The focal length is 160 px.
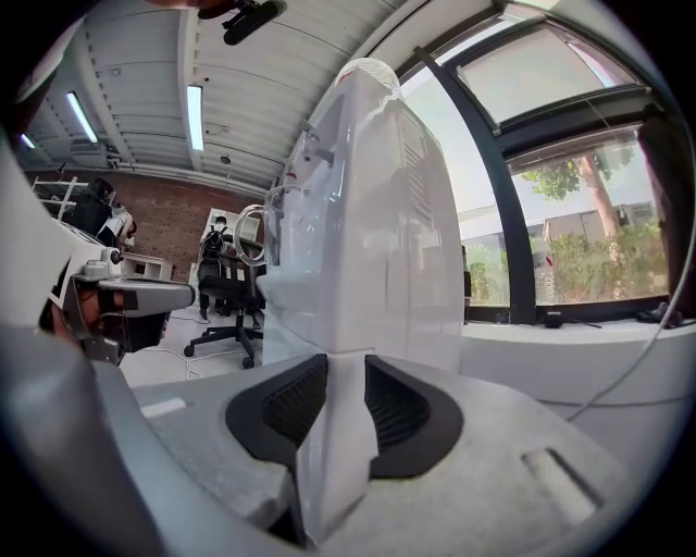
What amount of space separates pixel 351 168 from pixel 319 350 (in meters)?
0.158

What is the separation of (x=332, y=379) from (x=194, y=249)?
386.1cm

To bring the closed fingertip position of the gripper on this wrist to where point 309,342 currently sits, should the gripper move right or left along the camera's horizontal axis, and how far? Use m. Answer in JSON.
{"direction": "left", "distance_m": 0.023}

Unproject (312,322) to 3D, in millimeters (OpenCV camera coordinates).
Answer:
(-26, 40, 133)

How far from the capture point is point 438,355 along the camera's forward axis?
0.181 m

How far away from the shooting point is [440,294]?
0.193m

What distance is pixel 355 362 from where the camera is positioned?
0.118 meters

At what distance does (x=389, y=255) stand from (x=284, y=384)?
0.124m

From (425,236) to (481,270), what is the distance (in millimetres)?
594

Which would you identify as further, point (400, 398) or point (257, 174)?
point (257, 174)

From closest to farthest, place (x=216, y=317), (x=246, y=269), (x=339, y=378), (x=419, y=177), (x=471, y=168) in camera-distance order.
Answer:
(x=339, y=378)
(x=419, y=177)
(x=471, y=168)
(x=246, y=269)
(x=216, y=317)

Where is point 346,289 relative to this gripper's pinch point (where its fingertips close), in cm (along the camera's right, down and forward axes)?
(0.8, -4.2, 1.4)

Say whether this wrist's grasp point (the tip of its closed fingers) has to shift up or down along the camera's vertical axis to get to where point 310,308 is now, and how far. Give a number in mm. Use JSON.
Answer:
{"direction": "up", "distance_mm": 24}

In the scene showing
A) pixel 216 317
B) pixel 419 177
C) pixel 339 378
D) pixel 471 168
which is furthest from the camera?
pixel 216 317

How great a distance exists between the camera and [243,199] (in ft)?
10.047

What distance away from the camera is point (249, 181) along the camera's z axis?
123.53 inches

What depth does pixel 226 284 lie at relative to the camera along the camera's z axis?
82.3 cm

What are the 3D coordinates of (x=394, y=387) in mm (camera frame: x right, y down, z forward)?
(25, 58, 72)

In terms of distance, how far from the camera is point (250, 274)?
86.1cm

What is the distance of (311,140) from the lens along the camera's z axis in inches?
8.44

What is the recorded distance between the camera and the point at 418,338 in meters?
0.156

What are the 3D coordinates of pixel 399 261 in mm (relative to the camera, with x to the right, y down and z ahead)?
(52, -12, 149)

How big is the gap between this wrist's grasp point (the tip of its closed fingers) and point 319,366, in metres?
0.016

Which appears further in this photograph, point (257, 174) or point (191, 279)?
point (257, 174)

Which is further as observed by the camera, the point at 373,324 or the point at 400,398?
the point at 373,324

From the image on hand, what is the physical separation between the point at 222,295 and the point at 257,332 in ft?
1.238

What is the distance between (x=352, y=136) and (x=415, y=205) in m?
0.103
